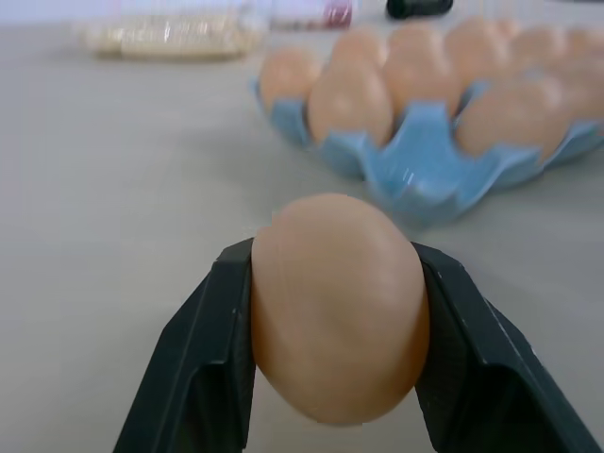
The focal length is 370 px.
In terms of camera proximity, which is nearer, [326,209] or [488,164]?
[326,209]

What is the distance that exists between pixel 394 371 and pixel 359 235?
26mm

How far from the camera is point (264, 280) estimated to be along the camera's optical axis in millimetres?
74

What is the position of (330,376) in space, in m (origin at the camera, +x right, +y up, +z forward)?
(0.005, -0.026, 0.066)

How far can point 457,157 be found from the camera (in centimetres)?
16.0

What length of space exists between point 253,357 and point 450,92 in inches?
6.26

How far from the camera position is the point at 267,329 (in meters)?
0.071

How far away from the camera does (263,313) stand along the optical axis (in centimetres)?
7.2

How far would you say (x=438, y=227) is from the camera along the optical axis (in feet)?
0.520

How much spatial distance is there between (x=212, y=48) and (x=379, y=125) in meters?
0.287

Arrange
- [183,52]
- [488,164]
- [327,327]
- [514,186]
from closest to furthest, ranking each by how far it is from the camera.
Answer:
[327,327], [488,164], [514,186], [183,52]

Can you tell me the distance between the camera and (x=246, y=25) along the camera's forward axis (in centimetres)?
38.0

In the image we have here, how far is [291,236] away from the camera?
0.075 meters

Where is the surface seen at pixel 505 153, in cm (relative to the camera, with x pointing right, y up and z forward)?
(7.9, 2.9, 14.3)

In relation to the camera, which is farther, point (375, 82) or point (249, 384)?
point (375, 82)

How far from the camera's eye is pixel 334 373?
6.5 cm

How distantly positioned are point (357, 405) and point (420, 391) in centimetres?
1.7

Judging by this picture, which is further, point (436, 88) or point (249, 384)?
point (436, 88)

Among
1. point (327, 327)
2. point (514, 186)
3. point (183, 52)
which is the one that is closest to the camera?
point (327, 327)

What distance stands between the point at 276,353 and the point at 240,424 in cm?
1.3

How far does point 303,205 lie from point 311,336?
2.8cm

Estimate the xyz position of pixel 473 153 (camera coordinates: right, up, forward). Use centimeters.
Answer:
(7.6, 3.3, 16.4)

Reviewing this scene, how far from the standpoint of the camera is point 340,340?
0.066 meters
